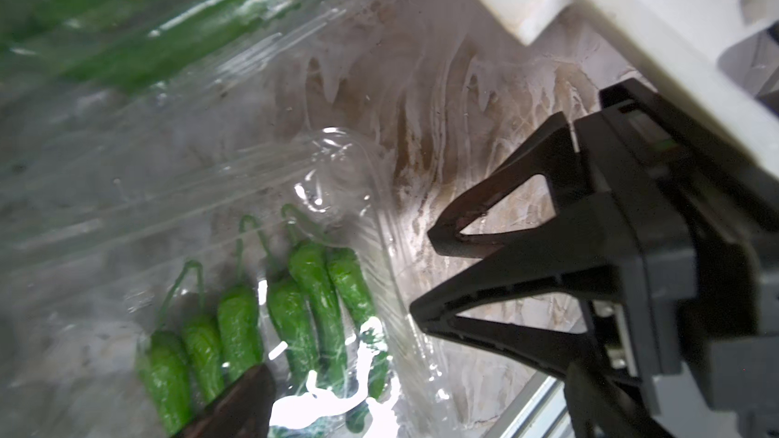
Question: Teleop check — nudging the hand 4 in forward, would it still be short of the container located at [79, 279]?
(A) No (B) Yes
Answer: A

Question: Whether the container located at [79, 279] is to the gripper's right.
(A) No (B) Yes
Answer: A

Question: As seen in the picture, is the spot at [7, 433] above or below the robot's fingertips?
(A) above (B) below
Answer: B

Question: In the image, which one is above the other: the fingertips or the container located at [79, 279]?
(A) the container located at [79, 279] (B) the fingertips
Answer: A

